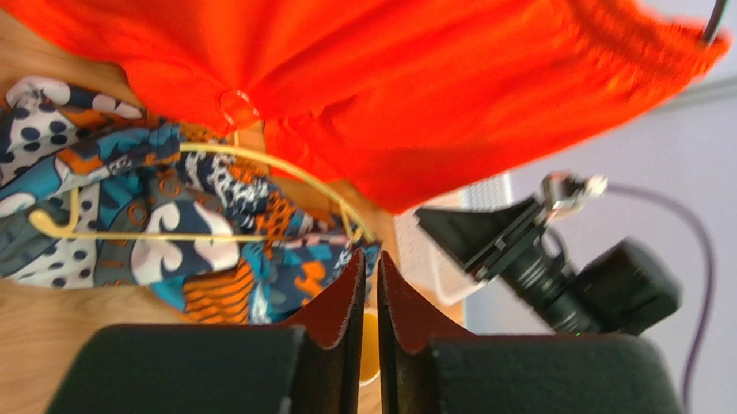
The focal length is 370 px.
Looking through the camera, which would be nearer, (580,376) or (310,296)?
(580,376)

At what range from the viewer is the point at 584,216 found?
30.42 inches

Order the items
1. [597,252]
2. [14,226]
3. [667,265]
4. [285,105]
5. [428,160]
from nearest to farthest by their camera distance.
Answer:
[14,226], [285,105], [428,160], [667,265], [597,252]

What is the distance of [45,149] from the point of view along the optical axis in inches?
12.40

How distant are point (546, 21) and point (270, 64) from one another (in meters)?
0.244

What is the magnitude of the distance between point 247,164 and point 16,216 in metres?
0.221

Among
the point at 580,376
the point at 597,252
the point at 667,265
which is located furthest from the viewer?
the point at 597,252

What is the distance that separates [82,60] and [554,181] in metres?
0.499

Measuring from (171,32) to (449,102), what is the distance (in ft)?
0.891

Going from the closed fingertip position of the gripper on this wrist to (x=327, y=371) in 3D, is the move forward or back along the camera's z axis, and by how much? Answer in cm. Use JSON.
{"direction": "back", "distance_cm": 10.1}

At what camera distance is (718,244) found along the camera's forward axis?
629mm

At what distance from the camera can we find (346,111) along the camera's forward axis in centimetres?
38.9

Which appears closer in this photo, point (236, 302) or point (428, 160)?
point (236, 302)

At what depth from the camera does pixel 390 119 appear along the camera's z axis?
1.246ft

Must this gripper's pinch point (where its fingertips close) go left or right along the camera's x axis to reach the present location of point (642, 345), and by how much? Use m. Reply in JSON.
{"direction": "right", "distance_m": 0.025}

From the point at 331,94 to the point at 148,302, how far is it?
28.8 cm

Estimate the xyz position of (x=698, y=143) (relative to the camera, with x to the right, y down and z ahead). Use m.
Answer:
(0.578, -0.120, 0.659)

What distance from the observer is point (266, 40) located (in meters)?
0.332

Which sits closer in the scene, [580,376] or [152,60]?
[580,376]

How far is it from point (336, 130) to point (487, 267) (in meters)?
0.226

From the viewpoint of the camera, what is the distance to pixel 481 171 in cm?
42.3

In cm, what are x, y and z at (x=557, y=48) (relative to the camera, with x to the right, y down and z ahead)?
(13.4, -11.8, 27.0)

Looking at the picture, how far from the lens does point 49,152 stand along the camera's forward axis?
0.317m

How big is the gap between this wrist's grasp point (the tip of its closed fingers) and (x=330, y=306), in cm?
6.0

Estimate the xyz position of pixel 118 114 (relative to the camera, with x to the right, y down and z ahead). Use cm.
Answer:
(-25.0, -9.5, 36.3)

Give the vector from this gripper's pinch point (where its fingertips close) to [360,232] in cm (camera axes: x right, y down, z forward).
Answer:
(-1.9, 1.4, 42.2)

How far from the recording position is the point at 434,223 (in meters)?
0.392
